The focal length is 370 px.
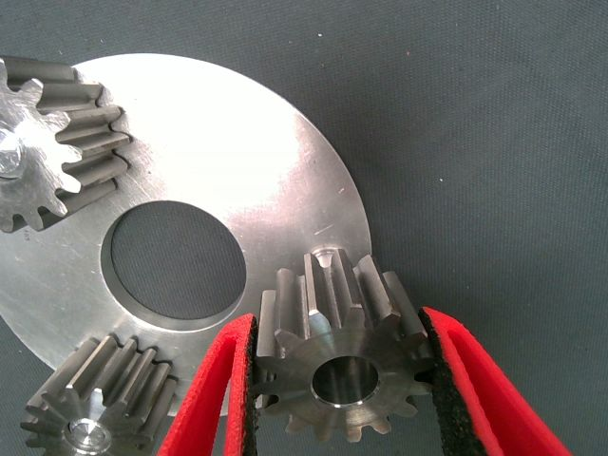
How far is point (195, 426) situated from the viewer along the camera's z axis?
0.067 m

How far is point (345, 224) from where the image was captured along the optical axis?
4.88 inches

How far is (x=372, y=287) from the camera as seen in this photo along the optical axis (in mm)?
90

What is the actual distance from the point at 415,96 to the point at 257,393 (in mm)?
96

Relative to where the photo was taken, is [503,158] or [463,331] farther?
[503,158]

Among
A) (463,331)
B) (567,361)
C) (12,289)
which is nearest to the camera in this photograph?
(463,331)

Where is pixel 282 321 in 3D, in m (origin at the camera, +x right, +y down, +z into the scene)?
(-0.006, 0.019, 0.081)

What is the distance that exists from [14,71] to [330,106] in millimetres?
80

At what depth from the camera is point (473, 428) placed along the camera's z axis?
0.062m

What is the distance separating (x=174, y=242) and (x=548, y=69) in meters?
0.134

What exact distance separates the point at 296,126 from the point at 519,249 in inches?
3.64

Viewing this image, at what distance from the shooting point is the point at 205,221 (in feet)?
0.420

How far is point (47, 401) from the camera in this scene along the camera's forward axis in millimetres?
115

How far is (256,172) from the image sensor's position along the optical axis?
0.117 m

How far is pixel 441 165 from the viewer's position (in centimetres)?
12.1

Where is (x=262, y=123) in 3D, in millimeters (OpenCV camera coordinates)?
(-14, -34, 111)

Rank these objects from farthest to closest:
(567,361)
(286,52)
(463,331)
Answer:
(567,361) > (286,52) > (463,331)

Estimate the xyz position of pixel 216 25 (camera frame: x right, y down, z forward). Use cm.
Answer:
(-2.6, -6.0, 10.5)

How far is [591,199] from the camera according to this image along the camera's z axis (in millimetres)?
127

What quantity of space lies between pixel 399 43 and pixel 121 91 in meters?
0.083

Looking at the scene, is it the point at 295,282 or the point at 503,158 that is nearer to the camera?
the point at 295,282

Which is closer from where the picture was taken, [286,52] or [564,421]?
[286,52]

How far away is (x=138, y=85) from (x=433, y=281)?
0.119m
